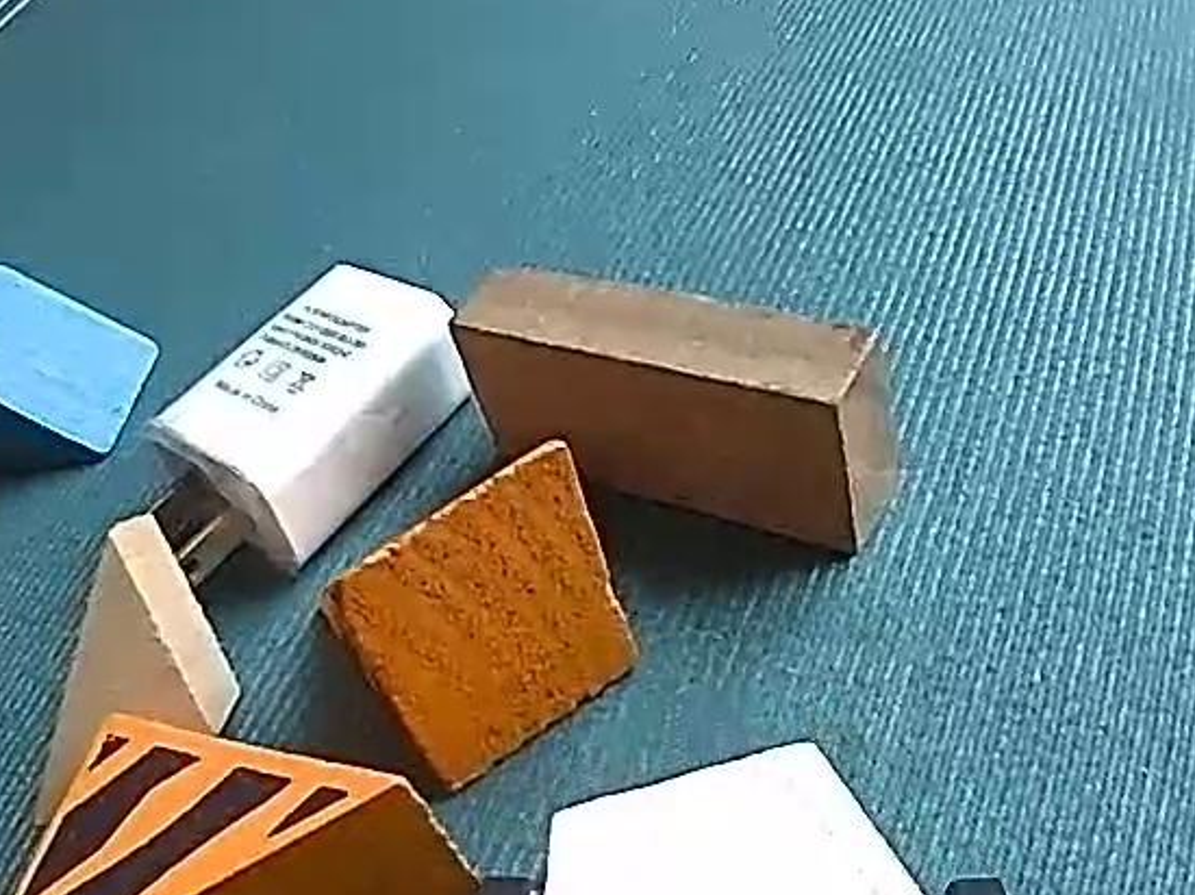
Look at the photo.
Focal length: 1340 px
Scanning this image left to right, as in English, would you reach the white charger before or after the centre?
Before.
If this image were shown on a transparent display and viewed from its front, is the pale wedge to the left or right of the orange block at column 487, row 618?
Left.
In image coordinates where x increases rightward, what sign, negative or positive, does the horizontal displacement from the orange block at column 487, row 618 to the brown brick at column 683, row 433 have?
Positive.
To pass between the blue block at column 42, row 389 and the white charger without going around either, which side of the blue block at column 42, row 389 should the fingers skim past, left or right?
Right.
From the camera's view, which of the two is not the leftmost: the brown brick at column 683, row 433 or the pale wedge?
The brown brick.
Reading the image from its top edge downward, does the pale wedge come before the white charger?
No.
